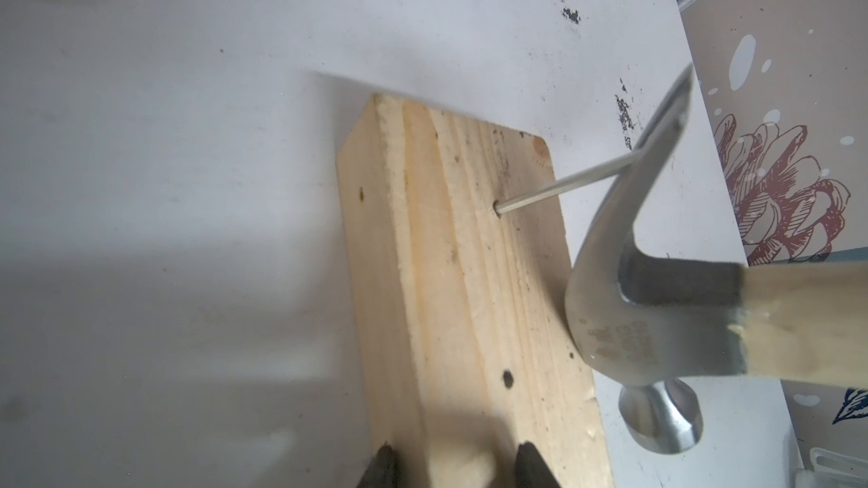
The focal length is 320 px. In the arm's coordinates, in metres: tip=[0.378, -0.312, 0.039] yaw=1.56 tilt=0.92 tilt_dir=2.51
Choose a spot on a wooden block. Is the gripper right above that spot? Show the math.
Wooden block: pixel (479, 377)
Going straight down, the gripper lands at: (454, 458)
Offset right in the picture ≈ 0.003 m
Offset up in the picture ≈ 0.022 m
Picture right, in the arm's axes = (cos(yaw), sin(yaw)) = (cos(1.56), sin(1.56)) = (0.011, 1.000)
Picture up, in the arm's axes = (-sin(yaw), cos(yaw)) = (-1.000, 0.011)
Move = offset right × picture right + offset up × picture up = 0.003 × (0.011, 1.000) + 0.022 × (-1.000, 0.011) = (-0.022, 0.003) m
New position = tip + move = (0.378, -0.312) + (-0.022, 0.003) = (0.356, -0.309) m
Distance to move = √((-0.022)² + 0.003²) = 0.022 m
Lined up (within 0.02 m)? 0.022 ≥ 0.02, so no
